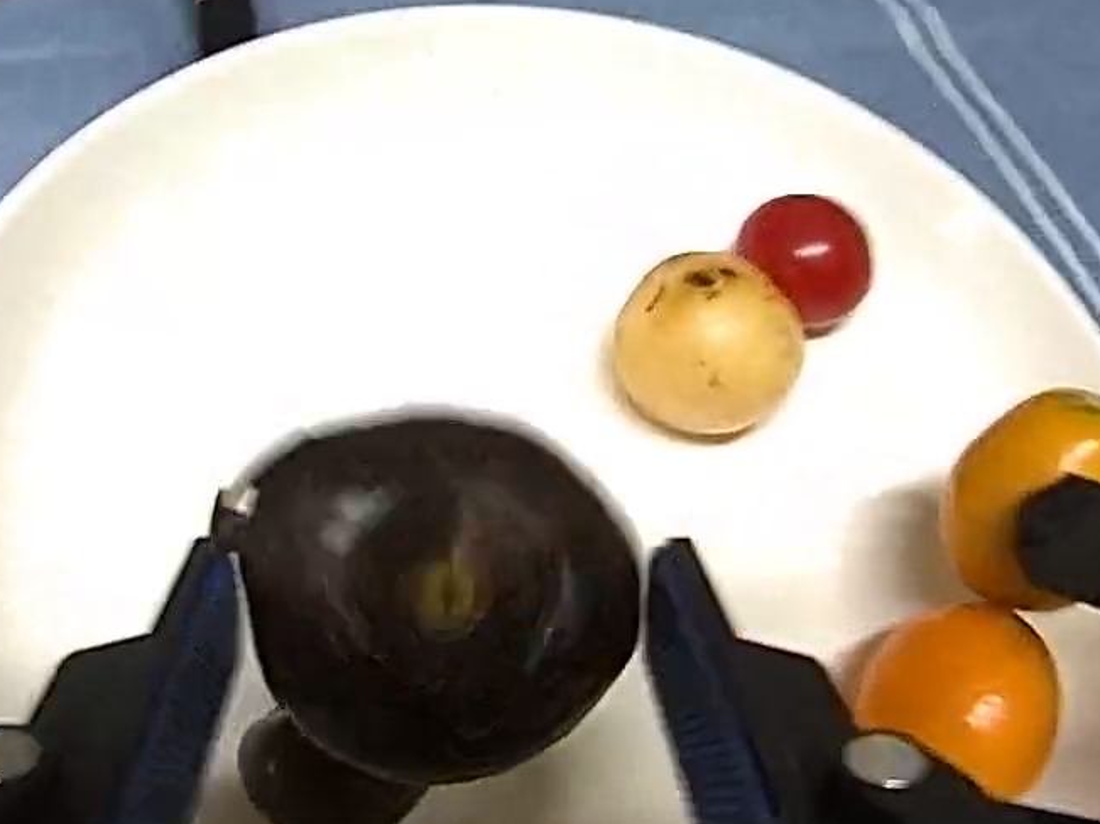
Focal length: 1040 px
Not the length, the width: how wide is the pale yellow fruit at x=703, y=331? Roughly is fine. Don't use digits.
Four centimetres.
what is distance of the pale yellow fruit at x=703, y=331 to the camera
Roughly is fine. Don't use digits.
Nineteen centimetres.
